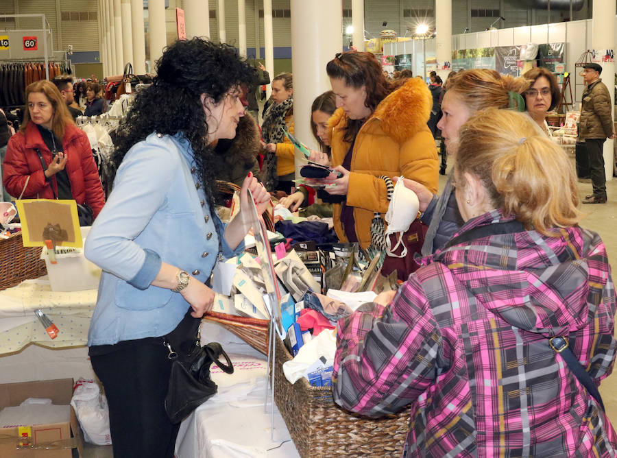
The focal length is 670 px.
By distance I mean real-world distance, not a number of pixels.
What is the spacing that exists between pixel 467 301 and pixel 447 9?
14.5 metres

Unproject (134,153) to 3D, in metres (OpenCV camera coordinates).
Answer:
(-0.43, -0.18, 1.66)

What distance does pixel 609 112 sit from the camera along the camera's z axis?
28.5 ft

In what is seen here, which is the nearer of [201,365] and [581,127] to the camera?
[201,365]

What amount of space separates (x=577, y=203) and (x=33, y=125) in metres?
4.19

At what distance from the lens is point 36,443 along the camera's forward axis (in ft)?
9.32

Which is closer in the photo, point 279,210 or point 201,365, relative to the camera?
point 201,365

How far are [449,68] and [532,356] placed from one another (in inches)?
543

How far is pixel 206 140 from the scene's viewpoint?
181 cm

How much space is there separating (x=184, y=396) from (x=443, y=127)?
118 cm

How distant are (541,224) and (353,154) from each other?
1853mm

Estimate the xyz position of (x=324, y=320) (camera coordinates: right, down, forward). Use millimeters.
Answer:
(42, 241, 1770)

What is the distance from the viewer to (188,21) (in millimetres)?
7047

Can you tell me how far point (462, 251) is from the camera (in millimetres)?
1104

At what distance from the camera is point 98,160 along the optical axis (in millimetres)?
6098

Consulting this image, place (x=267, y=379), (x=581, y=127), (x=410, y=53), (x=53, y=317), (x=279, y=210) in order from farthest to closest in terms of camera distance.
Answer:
(x=410, y=53) → (x=581, y=127) → (x=279, y=210) → (x=53, y=317) → (x=267, y=379)

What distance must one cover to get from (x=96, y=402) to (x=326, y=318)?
1697 millimetres

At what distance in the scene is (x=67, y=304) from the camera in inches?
103

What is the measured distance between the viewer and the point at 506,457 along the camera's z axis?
1138mm

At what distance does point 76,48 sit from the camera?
33.8 metres

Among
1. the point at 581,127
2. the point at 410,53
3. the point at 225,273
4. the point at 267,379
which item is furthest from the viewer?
the point at 410,53

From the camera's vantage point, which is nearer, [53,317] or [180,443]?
[180,443]

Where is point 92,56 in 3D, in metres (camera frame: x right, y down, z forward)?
(-10.93, -8.71, 33.97)
